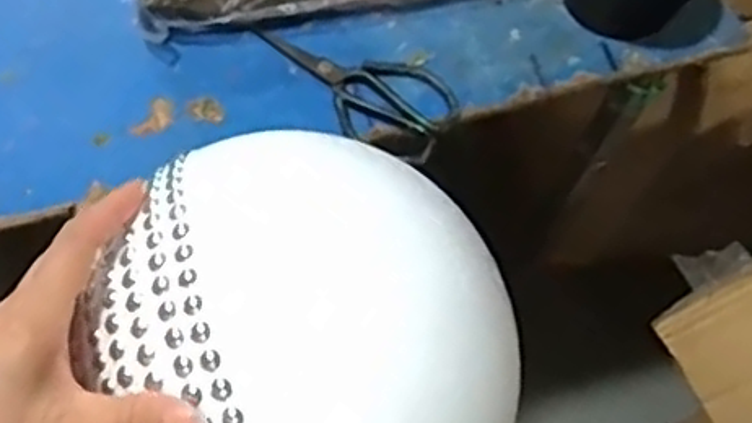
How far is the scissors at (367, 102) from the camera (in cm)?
77.9
